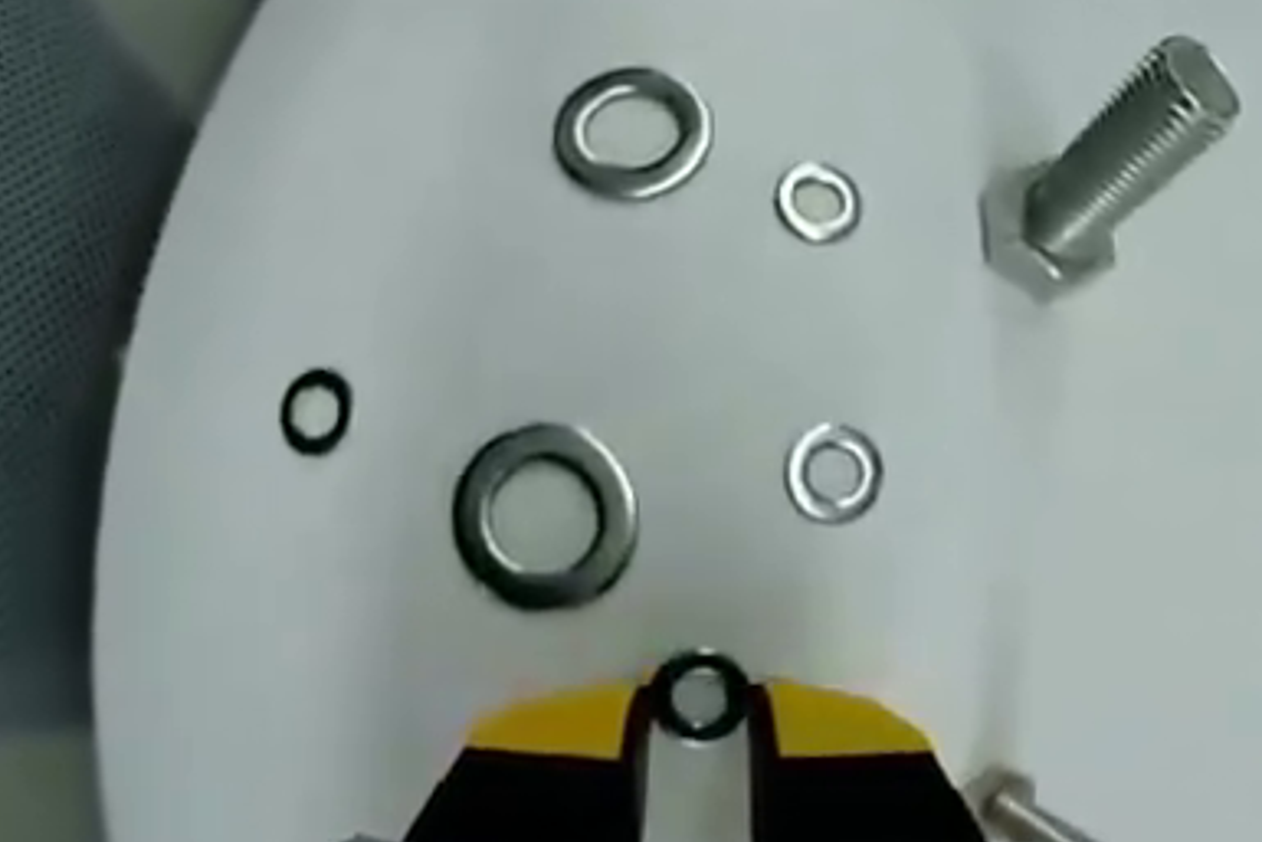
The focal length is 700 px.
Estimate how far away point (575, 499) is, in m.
0.130
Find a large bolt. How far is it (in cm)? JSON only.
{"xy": [1053, 214], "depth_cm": 12.3}
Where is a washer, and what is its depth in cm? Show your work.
Location: (571, 450)
Opposite edges: (453, 516), (637, 516)
Size in the image = 637 - 453 = 184 px
Real size ≈ 3.6 cm
Distance = focal length · real size / size in the image = 700 · 3.6 / 184 = 13.7 cm
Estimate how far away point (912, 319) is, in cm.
13.9
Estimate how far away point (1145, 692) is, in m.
0.117
